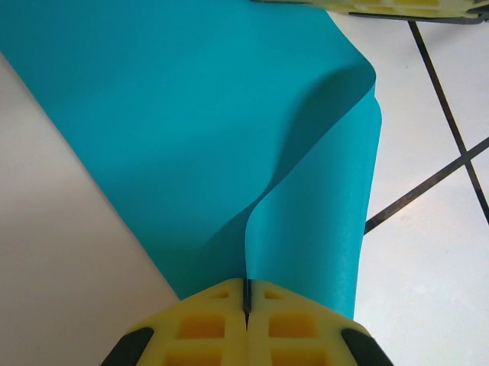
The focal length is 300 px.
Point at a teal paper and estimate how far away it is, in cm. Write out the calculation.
Position in the image: (221, 118)
Opposite edges: (60, 131), (372, 166)
Span in pixels = √((372 − 60)² + (166 − 131)²) = 314 px
Actual span ≈ 10.2 cm
Depth = focal length × actual span / span in pixels = 300 × 10.2 / 314 = 9.7 cm
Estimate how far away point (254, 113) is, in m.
0.10
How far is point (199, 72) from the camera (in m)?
0.09
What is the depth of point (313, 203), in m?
0.10
